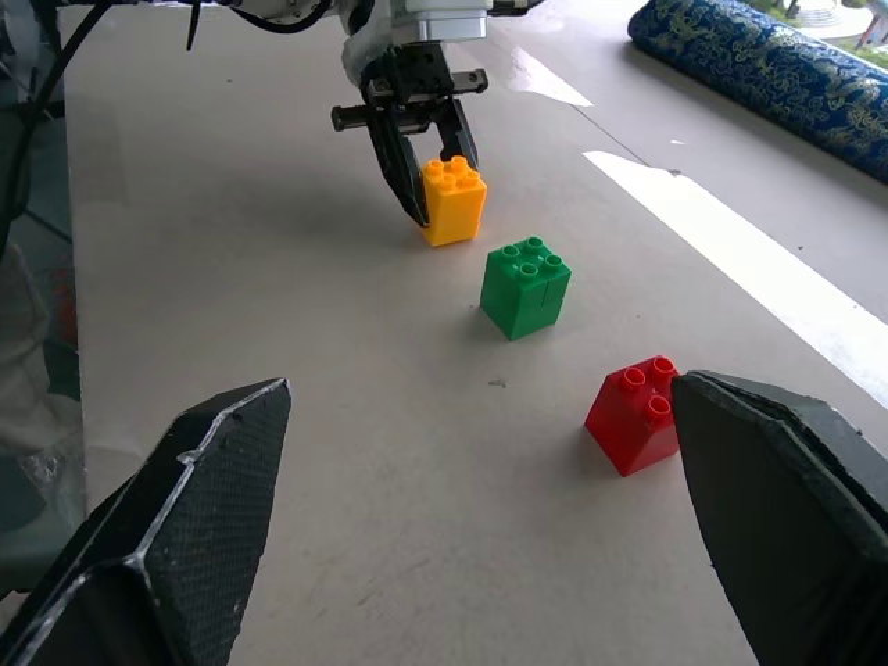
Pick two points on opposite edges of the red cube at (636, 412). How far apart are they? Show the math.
Actual size ≈ 4.4 cm
Opposite edges: (618, 371), (659, 461)
Size in the image = sqrt((659 - 618)^2 + (461 - 371)^2) = 99 px
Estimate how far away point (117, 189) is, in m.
0.349
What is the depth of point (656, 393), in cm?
22.3
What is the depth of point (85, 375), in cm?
24.9
